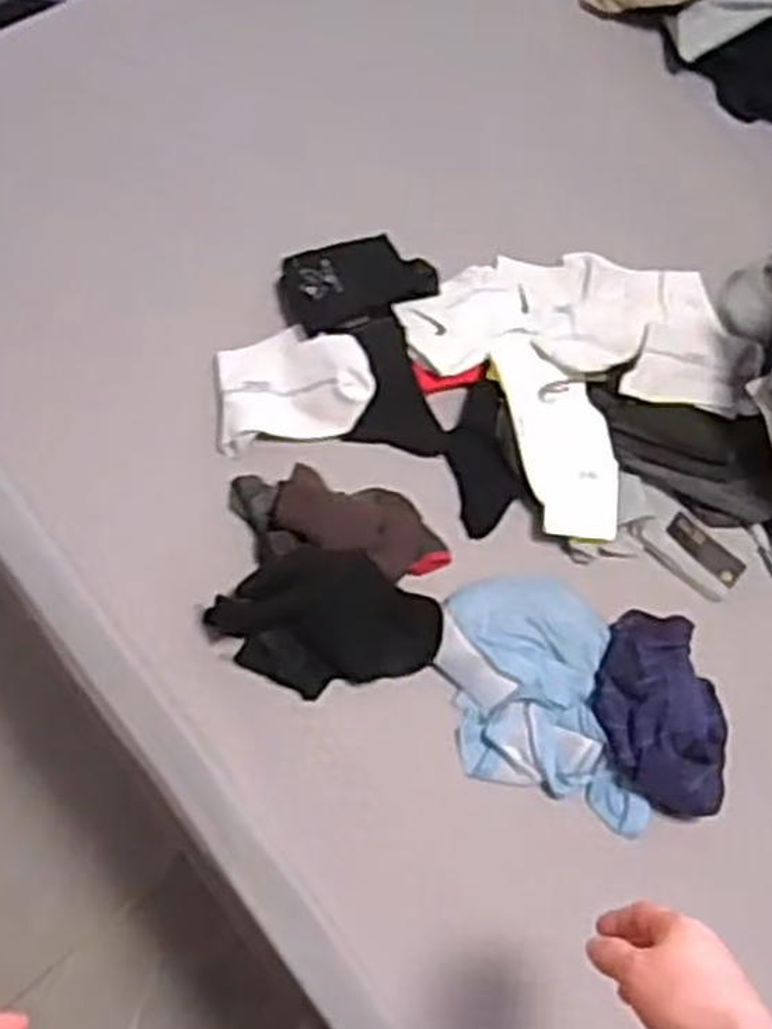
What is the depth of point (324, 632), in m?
0.850
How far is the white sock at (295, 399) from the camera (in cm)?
94.6
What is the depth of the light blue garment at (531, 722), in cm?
88.2
